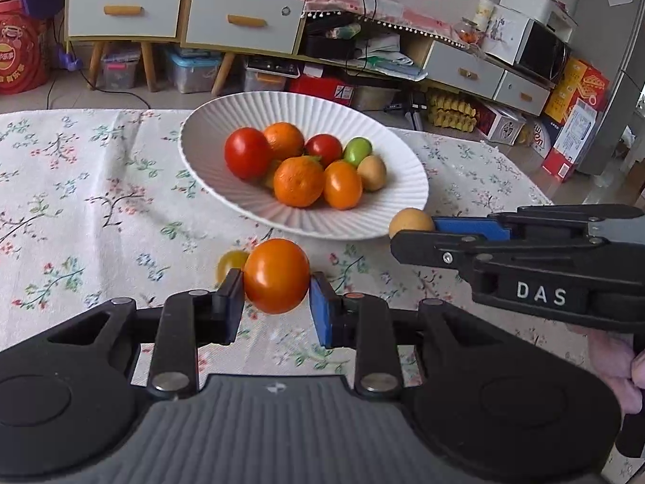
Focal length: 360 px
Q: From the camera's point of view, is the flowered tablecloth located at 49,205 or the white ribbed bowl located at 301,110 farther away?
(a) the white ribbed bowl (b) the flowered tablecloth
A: (a) the white ribbed bowl
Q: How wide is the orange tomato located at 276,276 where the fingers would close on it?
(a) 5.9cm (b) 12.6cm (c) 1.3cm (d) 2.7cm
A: (d) 2.7cm
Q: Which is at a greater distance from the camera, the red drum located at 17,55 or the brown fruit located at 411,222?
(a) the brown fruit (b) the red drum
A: (b) the red drum
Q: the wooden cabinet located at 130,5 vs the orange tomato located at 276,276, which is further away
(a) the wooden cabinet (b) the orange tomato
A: (a) the wooden cabinet
